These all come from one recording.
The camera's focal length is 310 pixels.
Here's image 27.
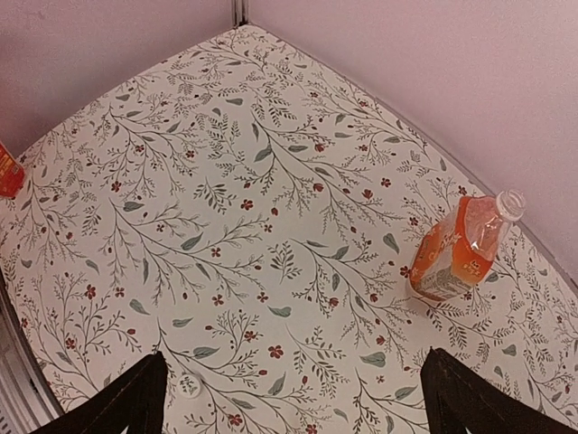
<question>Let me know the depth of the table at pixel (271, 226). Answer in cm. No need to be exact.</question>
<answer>Along the camera's viewing axis, the table at pixel (271, 226) is 41 cm out.</answer>
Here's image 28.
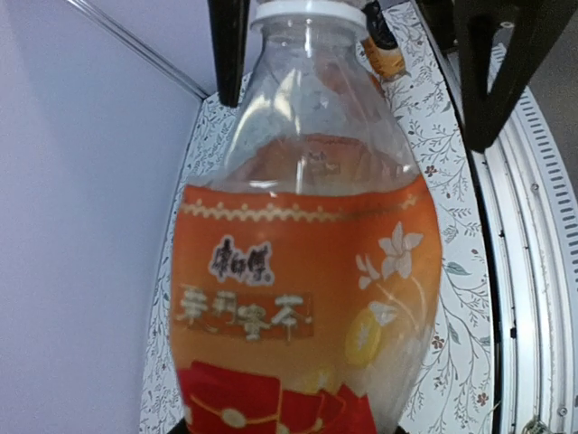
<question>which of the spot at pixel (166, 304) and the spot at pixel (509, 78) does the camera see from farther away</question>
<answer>Checking the spot at pixel (166, 304) against the spot at pixel (509, 78), the farther from the camera turns out to be the spot at pixel (166, 304).</answer>
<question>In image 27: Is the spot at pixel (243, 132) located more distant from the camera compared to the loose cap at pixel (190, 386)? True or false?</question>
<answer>True</answer>
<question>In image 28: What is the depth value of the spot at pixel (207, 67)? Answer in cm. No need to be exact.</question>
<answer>The camera is separated from the spot at pixel (207, 67) by 91 cm.</answer>
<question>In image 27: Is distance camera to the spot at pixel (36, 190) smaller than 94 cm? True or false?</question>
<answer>True</answer>
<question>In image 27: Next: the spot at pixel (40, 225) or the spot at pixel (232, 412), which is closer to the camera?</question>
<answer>Out of the spot at pixel (40, 225) and the spot at pixel (232, 412), closest to the camera is the spot at pixel (232, 412).</answer>
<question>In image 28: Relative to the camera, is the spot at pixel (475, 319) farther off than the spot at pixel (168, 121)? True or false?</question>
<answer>False</answer>
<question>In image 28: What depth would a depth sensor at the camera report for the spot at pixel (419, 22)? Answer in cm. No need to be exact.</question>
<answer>In camera coordinates, the spot at pixel (419, 22) has a depth of 53 cm.</answer>
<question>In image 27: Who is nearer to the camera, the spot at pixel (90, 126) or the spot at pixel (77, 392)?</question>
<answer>Of the spot at pixel (90, 126) and the spot at pixel (77, 392), the shallower in depth is the spot at pixel (77, 392).</answer>
